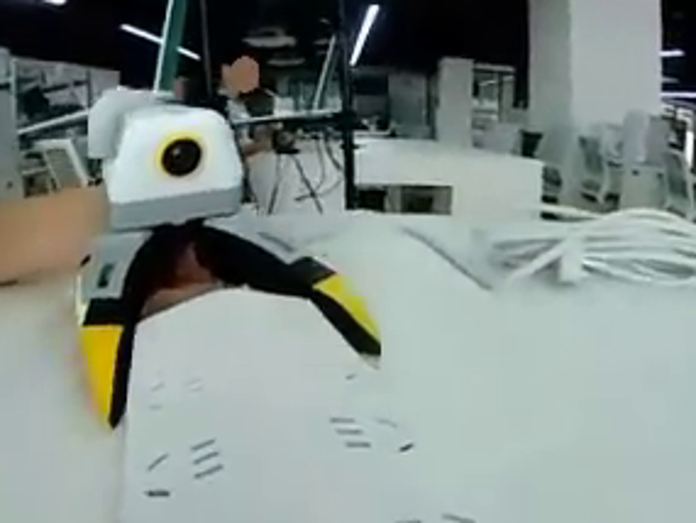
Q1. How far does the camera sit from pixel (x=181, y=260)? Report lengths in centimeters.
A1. 32.2

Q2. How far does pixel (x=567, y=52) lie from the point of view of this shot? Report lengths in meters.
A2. 4.181

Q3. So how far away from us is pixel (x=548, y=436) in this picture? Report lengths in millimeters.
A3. 190

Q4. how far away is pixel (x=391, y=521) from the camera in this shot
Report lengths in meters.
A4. 0.109

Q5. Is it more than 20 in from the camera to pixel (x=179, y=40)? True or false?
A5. true

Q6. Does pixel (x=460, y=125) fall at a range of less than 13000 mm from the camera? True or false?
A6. true

